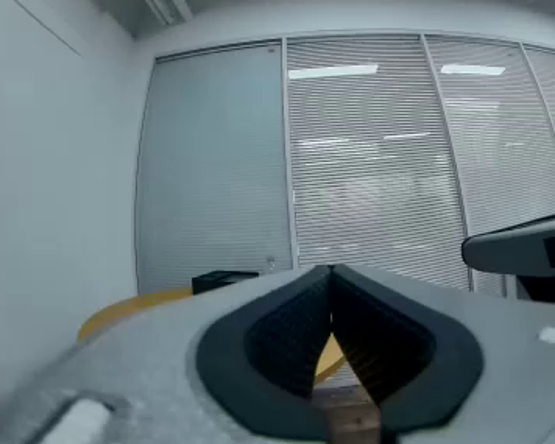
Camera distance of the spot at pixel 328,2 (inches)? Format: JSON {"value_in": 53.6}
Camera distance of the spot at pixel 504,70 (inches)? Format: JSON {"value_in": 43.8}
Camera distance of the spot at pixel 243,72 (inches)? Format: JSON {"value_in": 58.7}
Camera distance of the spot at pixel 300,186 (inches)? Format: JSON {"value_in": 56.2}
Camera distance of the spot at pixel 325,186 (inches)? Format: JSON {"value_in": 55.2}
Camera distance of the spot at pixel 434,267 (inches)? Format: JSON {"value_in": 51.2}
